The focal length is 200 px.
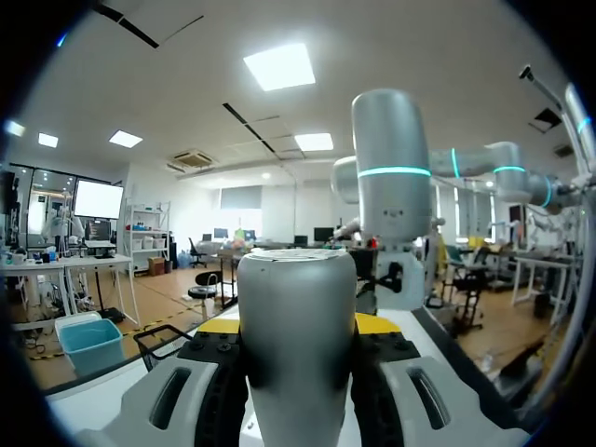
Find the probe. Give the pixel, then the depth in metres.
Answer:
(298,345), 0.065 metres

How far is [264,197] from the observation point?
5.149 m

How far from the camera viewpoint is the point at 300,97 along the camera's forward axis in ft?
6.598

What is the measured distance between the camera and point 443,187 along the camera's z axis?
4246mm

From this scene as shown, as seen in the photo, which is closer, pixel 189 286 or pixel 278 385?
pixel 278 385

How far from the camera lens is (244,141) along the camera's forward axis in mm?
3154

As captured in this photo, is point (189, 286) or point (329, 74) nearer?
point (329, 74)

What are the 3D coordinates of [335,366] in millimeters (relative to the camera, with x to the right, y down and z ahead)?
(14, 58, 68)

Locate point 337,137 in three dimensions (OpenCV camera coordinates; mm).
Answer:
(593, -1584, 3061)

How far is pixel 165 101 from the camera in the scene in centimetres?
163.0

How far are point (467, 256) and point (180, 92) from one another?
546.8 cm

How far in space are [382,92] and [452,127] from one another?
315.5cm

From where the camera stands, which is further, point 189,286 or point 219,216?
point 219,216

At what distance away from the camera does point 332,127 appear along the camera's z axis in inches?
107.33

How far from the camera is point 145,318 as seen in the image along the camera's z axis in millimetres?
1565

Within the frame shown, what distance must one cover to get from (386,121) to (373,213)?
0.111 metres

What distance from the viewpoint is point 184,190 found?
477.4cm

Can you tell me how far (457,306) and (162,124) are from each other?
4932 millimetres
